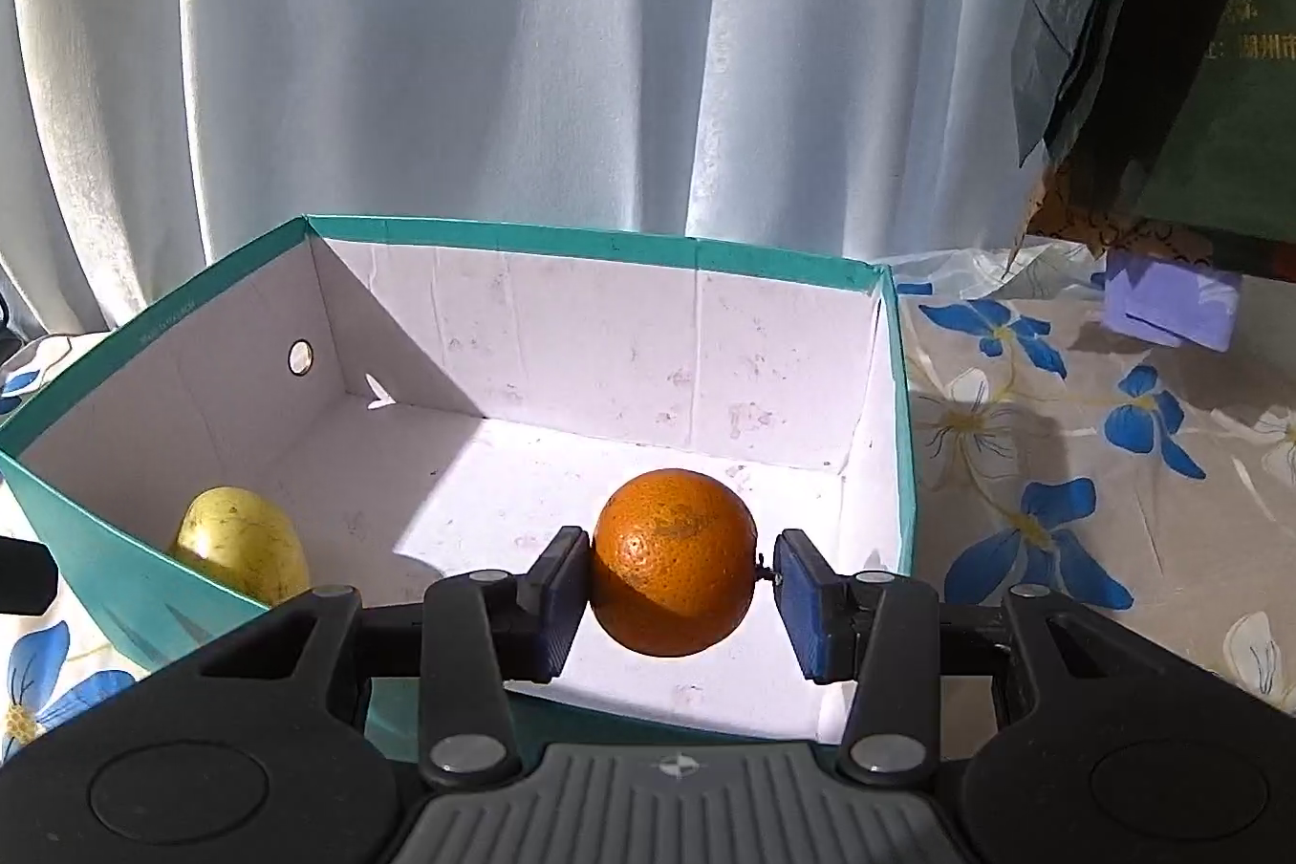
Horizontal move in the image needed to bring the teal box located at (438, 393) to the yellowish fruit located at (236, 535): left.
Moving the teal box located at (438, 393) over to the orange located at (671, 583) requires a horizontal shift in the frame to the right.
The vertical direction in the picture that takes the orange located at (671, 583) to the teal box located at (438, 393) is up.
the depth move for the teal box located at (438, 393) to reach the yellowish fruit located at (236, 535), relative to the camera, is closer
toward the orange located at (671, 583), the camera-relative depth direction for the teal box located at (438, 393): closer
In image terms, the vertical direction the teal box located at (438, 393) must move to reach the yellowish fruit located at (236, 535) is down.
